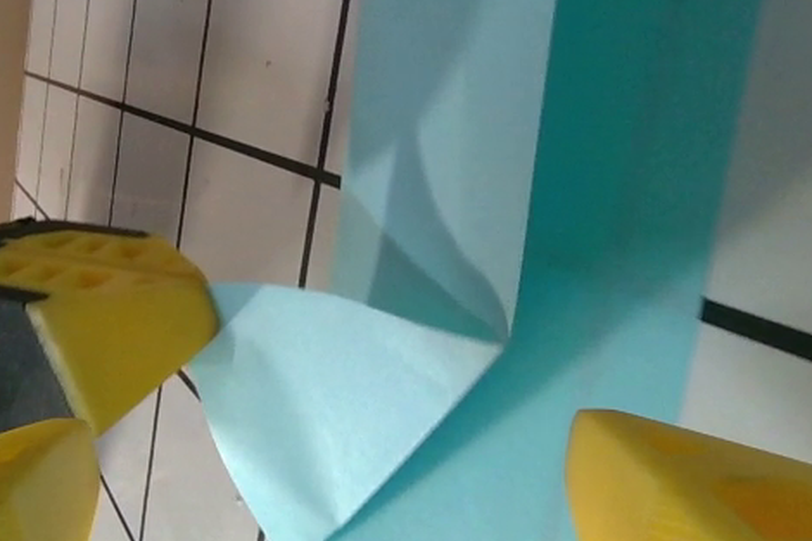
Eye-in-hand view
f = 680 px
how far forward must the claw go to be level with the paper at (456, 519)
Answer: I'd say 3.6 centimeters.
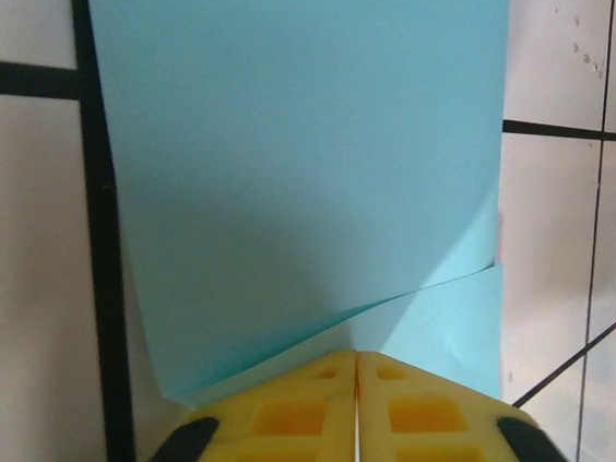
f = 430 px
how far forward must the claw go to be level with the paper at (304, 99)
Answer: I'd say 1.4 centimeters.
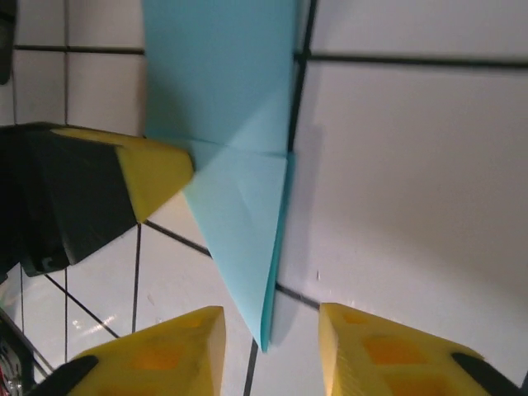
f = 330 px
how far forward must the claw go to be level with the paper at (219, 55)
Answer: I'd say 10.2 centimeters.
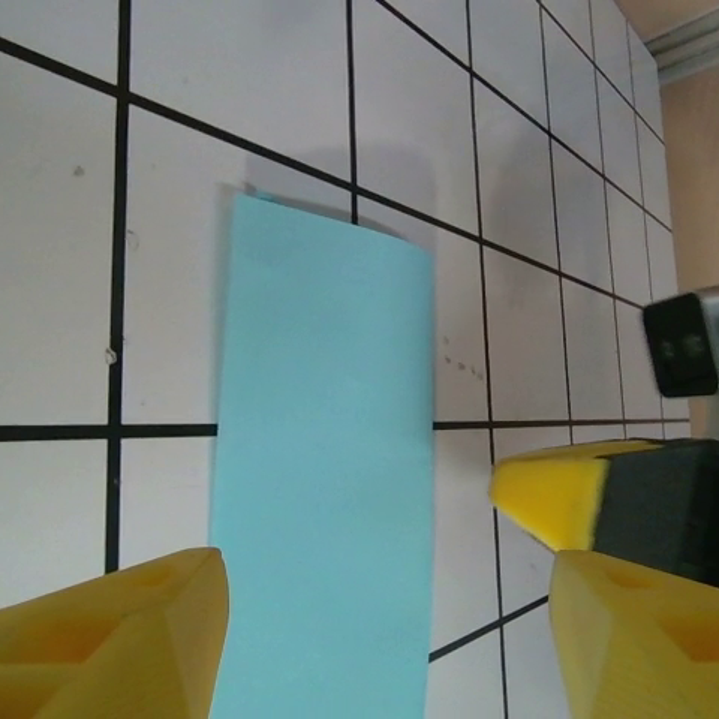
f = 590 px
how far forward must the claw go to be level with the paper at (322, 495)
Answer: I'd say 10.6 centimeters.
